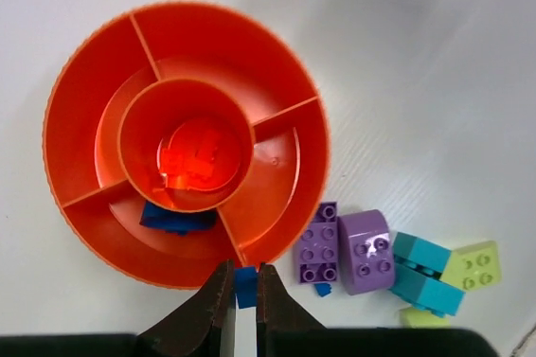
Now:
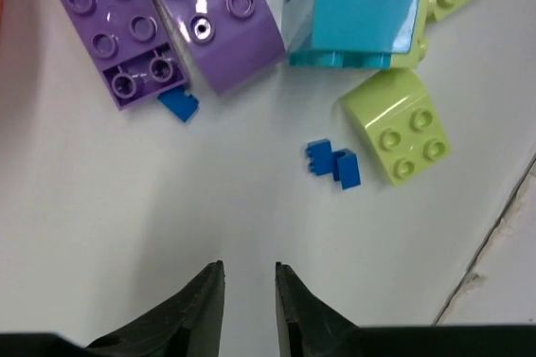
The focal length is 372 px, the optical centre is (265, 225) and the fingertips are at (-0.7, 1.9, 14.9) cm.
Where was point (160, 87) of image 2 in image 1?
[323, 280]
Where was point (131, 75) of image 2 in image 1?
[313, 271]
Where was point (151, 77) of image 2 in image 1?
[320, 274]
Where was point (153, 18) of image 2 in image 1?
[335, 251]
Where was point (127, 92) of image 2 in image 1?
[309, 279]
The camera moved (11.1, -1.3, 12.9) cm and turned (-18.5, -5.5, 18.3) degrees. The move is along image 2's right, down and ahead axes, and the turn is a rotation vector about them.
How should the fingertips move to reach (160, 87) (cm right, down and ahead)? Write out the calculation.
Match in image 1: (323, 280)
Lens distortion: small
With the camera's turn undone = (323, 280) rotated by (18.5, 5.5, -18.3) degrees = (356, 133)
Disparity in x = 356 - 160 = 196 px
Pixels from centre = 356 - 265 = 91 px
Depth = (focal length · move right - pixels from centre · move ahead) / disparity = (372 · 11.1 - 91 · 12.9) / 196 = (4129.2 - 1173.9) / 196 = 2955.3 / 196 = 15.1 cm
Right of the camera = (x - centre x) · depth / focal length = (160 - 265) · 15.1 / 372 = -4.3 cm
Down from the camera = (y - centre y) · depth / focal length = (87 - 225) · 15.1 / 372 = -5.6 cm
Offset = (right, down, depth) - fingertips = (-4.3, -5.6, 15.1) - (-0.7, 1.9, 14.9) = (-3.6, -7.5, 0.2) cm
Between the fingers? no
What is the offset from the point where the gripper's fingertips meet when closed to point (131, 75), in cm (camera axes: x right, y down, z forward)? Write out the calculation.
Match in image 1: (313, 271)
Lens distortion: small
With the camera's turn undone = (313, 271) rotated by (18.5, 5.5, -18.3) degrees = (344, 127)
Disparity in x = 344 - 131 = 213 px
Pixels from centre = 344 - 265 = 79 px
Depth = (focal length · move right - pixels from centre · move ahead) / disparity = (372 · 11.1 - 79 · 12.9) / 213 = (4129.2 - 1019.1) / 213 = 3110.1 / 213 = 14.6 cm
Right of the camera = (x - centre x) · depth / focal length = (131 - 265) · 14.6 / 372 = -5.3 cm
Down from the camera = (y - centre y) · depth / focal length = (75 - 225) · 14.6 / 372 = -5.9 cm
Offset = (right, down, depth) - fingertips = (-5.3, -5.9, 14.6) - (-0.7, 1.9, 14.9) = (-4.6, -7.8, -0.3) cm
Between the fingers? no
